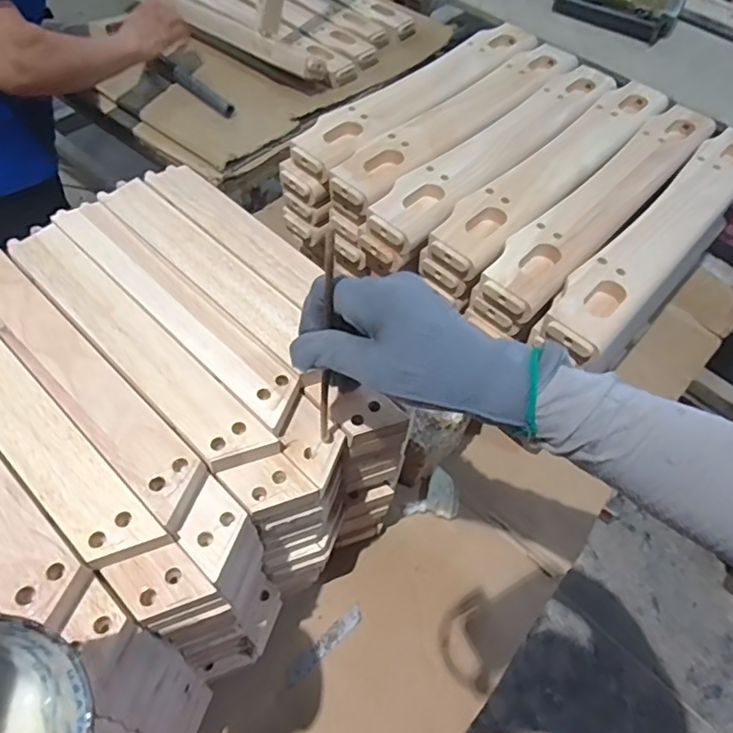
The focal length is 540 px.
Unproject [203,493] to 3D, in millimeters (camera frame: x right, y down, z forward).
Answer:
(-111, 87, 369)

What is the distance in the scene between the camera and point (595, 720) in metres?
1.183

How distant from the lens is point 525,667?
1221 mm

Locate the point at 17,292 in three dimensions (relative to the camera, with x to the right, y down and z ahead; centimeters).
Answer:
(-27.9, -5.9, 43.1)

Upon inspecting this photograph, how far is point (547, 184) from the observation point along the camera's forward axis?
25.66 inches

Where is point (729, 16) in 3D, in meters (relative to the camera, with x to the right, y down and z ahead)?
(0.751, -0.724, 1.115)

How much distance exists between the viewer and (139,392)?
388 mm

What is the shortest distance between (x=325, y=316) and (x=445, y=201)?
0.377 metres

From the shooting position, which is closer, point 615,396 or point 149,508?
point 615,396

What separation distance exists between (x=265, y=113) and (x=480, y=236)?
529 millimetres

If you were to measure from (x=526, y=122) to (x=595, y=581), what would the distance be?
1137 mm

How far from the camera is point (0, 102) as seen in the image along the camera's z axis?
82.9 cm

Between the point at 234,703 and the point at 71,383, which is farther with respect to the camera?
the point at 234,703

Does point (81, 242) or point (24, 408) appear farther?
point (81, 242)

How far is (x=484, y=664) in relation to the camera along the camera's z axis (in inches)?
22.34

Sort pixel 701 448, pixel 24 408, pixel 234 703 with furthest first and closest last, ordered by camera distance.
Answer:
pixel 234 703
pixel 24 408
pixel 701 448

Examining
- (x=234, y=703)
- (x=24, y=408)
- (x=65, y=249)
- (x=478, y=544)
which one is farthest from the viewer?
(x=478, y=544)

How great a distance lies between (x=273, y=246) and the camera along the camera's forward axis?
1.591 feet

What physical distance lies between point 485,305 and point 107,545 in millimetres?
416

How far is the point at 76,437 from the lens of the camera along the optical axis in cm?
36.4

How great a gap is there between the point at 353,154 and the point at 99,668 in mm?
574

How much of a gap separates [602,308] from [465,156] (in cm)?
25.3

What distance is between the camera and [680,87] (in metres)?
0.871
